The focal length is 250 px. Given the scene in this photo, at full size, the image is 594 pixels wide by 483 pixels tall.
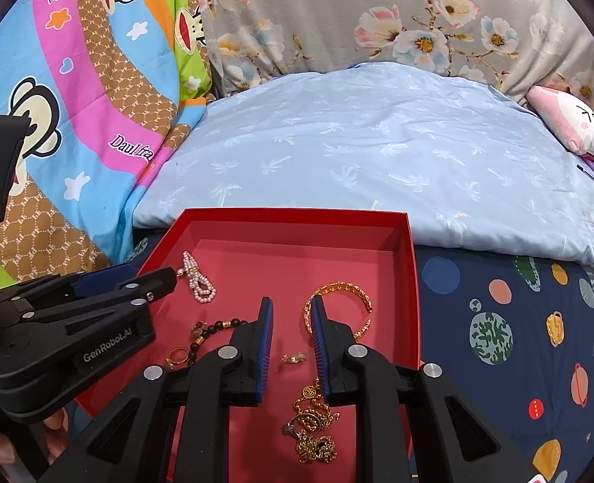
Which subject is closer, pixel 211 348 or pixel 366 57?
pixel 211 348

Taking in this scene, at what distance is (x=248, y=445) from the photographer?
0.425 ft

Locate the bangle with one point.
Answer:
[340,295]

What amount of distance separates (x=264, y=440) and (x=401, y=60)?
3.474 feet

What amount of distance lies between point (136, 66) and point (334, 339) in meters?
0.70

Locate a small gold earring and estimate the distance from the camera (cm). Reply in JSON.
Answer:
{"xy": [294, 358], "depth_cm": 17.5}

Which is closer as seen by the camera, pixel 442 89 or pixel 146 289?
pixel 146 289

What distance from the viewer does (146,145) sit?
38.9 centimetres

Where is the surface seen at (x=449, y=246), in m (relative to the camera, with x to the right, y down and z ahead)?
(0.156, 0.005, 0.219)

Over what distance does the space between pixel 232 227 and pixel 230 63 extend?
89.6 centimetres

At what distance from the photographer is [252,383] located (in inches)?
2.65

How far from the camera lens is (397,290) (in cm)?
20.2

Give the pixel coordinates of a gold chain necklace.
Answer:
(314, 427)

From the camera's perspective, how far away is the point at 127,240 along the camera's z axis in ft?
1.01

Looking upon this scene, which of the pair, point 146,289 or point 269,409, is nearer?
point 146,289

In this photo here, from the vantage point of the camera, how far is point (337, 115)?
17.96 inches

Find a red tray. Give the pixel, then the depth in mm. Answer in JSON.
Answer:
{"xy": [407, 280], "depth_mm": 175}

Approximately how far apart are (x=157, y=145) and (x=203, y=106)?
28.0 cm

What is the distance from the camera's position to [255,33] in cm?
68.6

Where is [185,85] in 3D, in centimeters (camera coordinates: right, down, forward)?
(-35.2, -49.9, 61.1)

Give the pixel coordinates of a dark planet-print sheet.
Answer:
[509, 335]

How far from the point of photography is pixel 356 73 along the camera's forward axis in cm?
72.2
